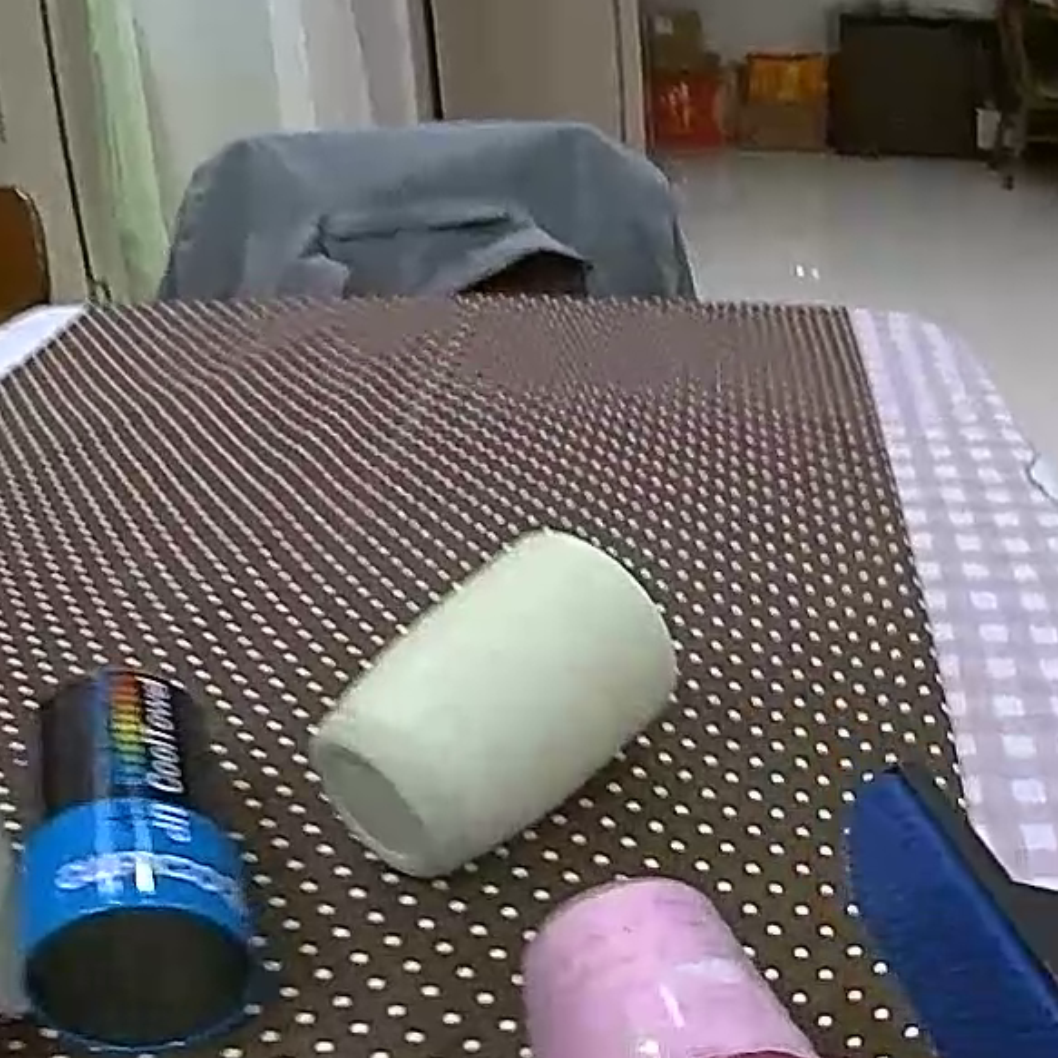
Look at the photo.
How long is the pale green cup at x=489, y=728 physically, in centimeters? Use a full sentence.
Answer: Judging from the image, the pale green cup at x=489, y=728 is about 11.9 centimeters long.
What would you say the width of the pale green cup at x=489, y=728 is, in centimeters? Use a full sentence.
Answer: The real width of the pale green cup at x=489, y=728 is roughly 7.2 centimeters.
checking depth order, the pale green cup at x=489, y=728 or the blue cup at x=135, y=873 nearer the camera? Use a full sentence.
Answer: Of the pale green cup at x=489, y=728 and the blue cup at x=135, y=873, the camera is closer to the blue cup.
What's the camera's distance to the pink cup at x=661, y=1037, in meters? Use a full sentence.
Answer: From the viewpoint of this photo, the pink cup at x=661, y=1037 is 0.215 meters away.
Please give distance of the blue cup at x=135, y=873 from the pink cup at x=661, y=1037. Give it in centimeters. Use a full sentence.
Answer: Measured point to point, the blue cup at x=135, y=873 and the pink cup at x=661, y=1037 are 13.6 centimeters apart.
